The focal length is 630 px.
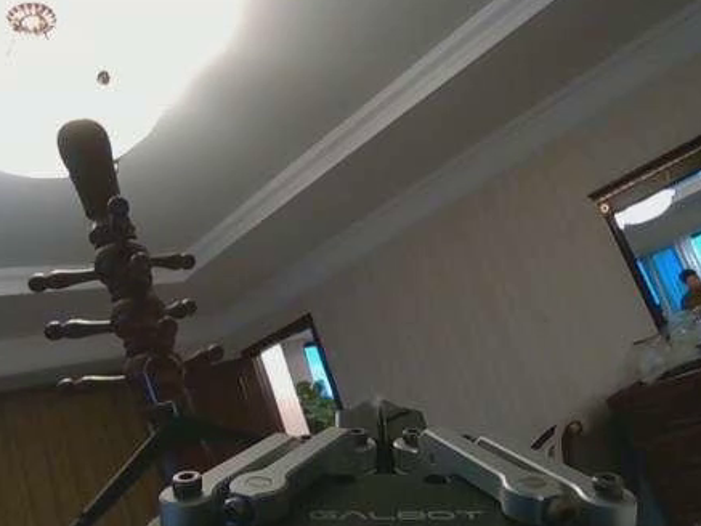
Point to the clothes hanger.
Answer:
(111, 483)

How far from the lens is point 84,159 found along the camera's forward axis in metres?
1.001

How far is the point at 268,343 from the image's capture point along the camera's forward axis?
5.363m

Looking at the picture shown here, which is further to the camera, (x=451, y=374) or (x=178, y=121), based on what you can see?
(x=451, y=374)

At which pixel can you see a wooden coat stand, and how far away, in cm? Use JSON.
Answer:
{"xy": [127, 287], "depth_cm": 96.5}

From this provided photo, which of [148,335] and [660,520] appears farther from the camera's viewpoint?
[660,520]

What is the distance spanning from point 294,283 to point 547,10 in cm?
303.1

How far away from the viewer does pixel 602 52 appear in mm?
3295

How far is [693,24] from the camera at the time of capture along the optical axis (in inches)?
125.21

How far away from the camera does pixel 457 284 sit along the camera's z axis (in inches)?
163.31

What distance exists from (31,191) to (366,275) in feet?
7.971

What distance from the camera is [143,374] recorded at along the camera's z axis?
3.036 feet

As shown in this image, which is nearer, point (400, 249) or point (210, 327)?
point (400, 249)

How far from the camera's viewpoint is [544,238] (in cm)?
374.1

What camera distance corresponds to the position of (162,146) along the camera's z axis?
9.475 ft

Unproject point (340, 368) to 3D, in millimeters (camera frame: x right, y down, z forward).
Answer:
(-77, 815, 4862)

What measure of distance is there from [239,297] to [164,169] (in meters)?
2.442

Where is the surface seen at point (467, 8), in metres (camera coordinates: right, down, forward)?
(0.503, -1.096, 2.720)

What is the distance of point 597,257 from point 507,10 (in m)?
1.513
